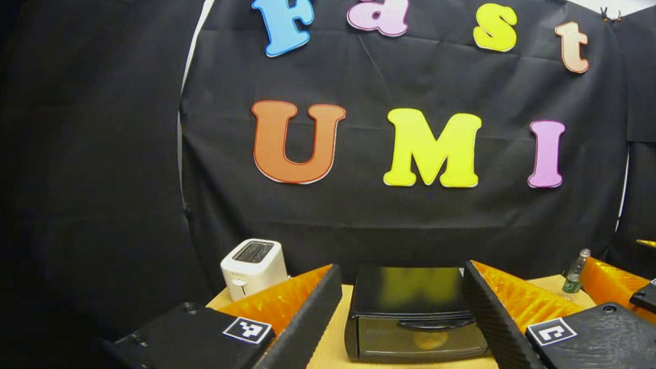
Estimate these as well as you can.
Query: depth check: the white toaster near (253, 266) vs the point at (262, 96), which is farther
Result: The point at (262, 96) is the farther one.
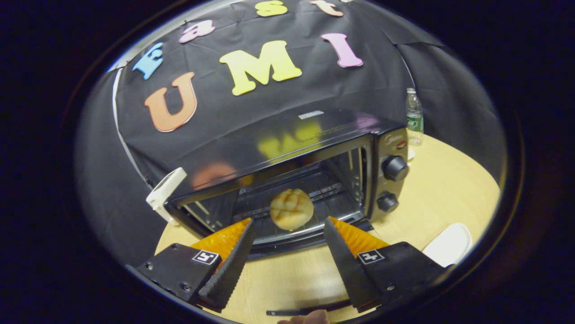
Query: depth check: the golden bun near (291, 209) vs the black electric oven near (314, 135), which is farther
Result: The golden bun is the farther one.
